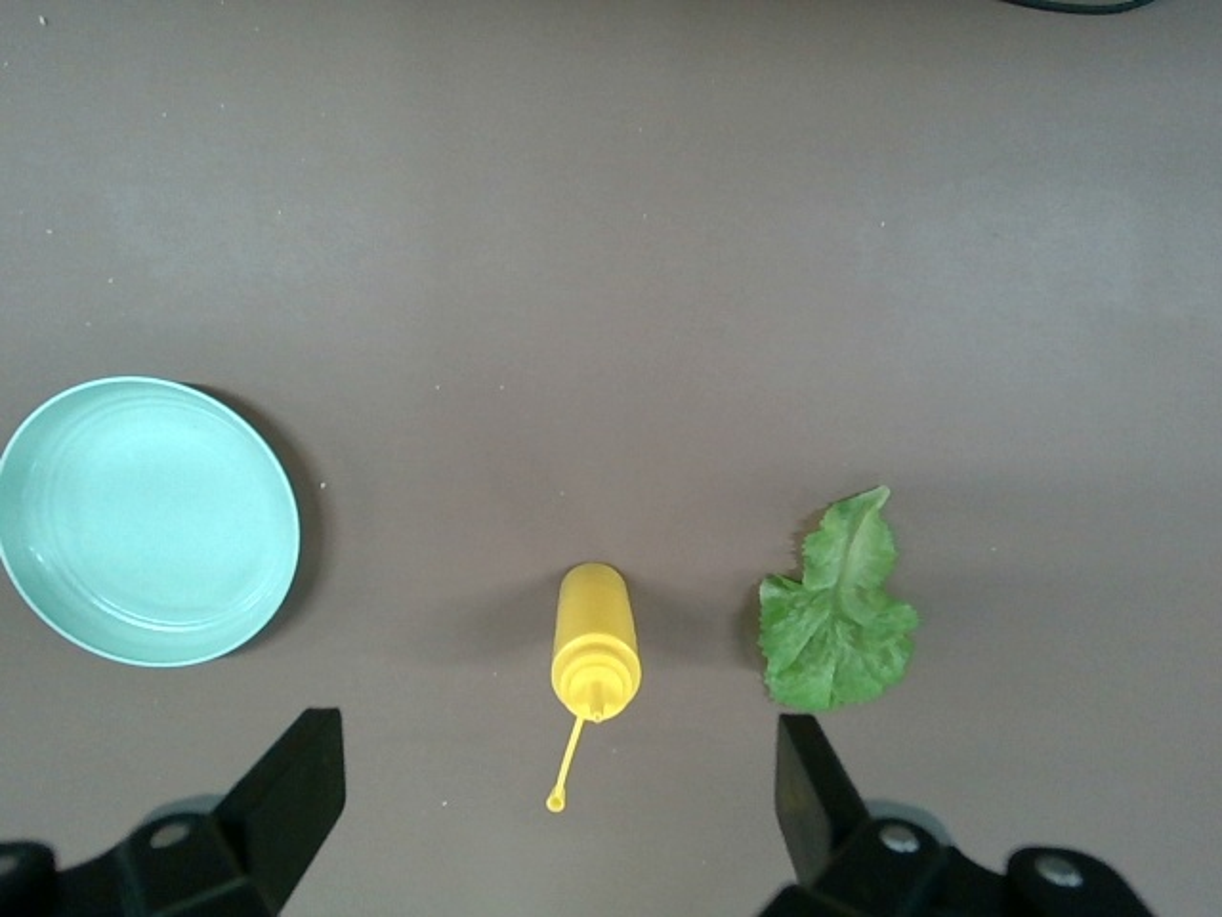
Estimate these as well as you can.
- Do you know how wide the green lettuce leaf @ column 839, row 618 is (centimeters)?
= 9.1
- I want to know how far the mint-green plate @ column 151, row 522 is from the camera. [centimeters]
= 50.5
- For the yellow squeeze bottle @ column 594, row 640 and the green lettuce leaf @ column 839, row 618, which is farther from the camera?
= green lettuce leaf
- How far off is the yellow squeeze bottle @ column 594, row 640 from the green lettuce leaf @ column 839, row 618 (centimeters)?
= 21.9
